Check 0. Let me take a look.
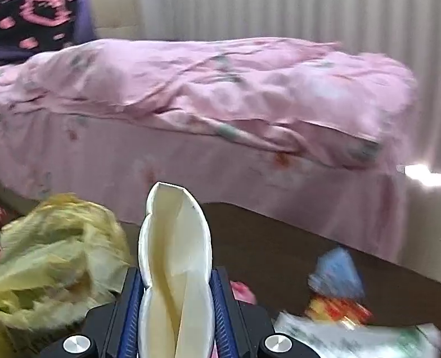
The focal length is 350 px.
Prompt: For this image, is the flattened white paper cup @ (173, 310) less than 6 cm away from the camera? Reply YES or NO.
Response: NO

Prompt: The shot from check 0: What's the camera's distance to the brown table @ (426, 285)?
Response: 40.5 cm

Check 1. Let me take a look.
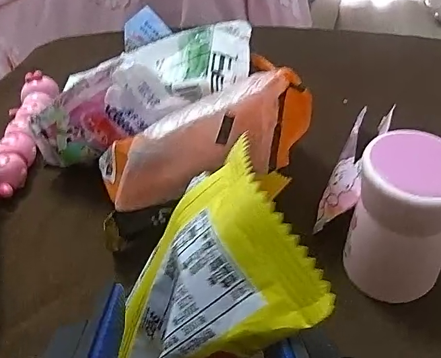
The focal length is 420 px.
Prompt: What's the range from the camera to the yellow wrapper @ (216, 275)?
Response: 9.5 cm

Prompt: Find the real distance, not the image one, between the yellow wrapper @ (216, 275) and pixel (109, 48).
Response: 43.5 cm

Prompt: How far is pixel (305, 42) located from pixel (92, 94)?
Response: 26.5 cm

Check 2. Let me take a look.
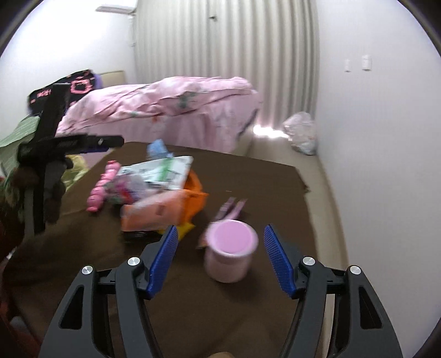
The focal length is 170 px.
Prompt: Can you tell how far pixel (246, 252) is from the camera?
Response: 15.5 cm

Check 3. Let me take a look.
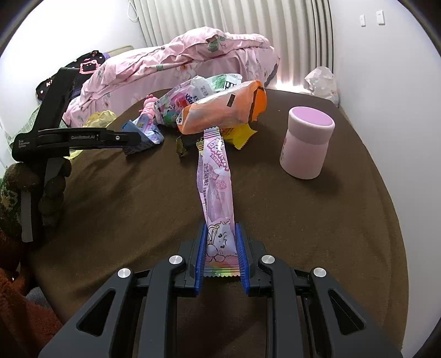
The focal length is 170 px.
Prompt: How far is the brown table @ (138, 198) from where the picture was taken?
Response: 17.0 cm

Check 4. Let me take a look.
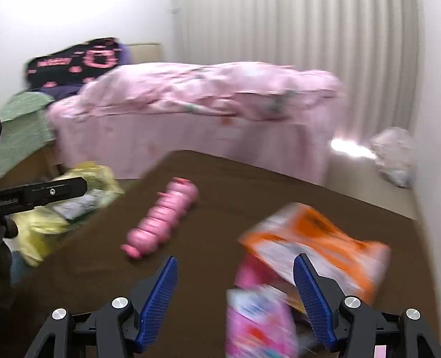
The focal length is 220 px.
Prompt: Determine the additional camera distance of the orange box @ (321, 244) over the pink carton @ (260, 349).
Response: 8.4 cm

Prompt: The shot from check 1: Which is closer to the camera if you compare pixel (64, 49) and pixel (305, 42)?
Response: pixel (305, 42)

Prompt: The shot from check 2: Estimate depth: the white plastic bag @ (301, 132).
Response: 155.2 cm

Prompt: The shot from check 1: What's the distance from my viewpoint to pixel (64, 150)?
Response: 26.5 cm

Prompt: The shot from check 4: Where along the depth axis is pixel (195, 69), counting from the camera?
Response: 83.8 cm

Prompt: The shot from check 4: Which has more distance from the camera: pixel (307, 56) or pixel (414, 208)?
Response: pixel (307, 56)

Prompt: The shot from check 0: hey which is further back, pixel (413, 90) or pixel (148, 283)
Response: pixel (413, 90)

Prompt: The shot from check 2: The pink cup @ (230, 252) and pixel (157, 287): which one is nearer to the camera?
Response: pixel (157, 287)

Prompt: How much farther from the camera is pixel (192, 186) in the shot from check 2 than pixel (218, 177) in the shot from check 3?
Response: 14.2 cm

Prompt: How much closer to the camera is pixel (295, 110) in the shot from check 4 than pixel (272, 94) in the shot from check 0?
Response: 10.0 cm

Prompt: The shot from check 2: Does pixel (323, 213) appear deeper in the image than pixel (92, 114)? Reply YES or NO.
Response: YES

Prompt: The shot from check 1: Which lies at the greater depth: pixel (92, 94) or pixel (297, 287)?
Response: pixel (92, 94)

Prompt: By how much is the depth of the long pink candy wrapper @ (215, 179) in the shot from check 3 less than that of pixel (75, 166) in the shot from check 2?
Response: 30.8 cm

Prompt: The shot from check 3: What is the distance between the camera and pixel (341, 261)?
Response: 10.4 cm

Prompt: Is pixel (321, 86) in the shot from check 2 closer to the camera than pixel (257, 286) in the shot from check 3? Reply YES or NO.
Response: NO

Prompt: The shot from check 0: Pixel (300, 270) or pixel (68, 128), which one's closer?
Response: pixel (300, 270)

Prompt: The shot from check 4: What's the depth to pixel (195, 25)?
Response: 228.7 cm

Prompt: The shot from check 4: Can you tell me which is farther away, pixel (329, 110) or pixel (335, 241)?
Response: pixel (329, 110)

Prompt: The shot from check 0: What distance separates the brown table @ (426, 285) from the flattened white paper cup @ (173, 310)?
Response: 43.4 cm

